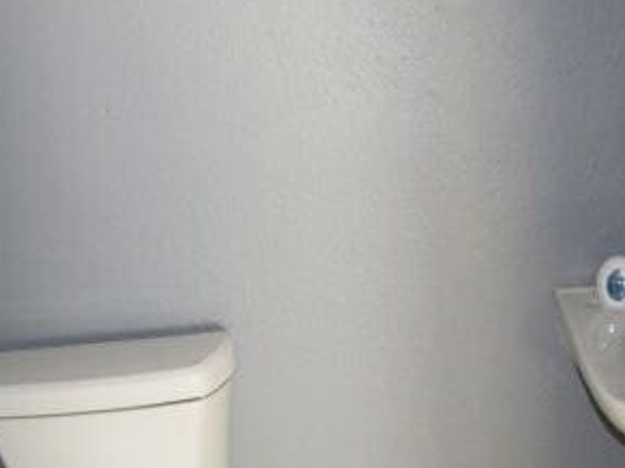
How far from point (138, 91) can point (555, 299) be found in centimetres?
72

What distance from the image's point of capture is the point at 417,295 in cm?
151

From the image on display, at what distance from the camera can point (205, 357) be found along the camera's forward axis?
1399 millimetres

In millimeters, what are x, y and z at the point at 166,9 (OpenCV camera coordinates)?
(-214, -326, 1414)

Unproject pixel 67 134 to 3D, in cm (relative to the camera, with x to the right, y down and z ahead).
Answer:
(-37, -15, 146)

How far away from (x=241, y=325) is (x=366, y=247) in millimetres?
241

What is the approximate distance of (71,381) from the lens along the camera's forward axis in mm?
1376

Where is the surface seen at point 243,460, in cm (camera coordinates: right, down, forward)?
(-12, 39, 158)

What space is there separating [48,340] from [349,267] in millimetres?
512

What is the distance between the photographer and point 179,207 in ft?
4.86

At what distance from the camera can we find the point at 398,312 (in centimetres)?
151

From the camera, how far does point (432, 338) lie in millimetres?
1521

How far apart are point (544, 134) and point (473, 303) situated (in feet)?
0.95

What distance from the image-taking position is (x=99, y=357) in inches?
57.1

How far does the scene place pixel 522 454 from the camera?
5.14ft

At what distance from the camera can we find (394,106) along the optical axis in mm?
1436

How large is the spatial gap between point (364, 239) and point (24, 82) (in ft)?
1.86

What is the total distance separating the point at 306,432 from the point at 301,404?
52 mm
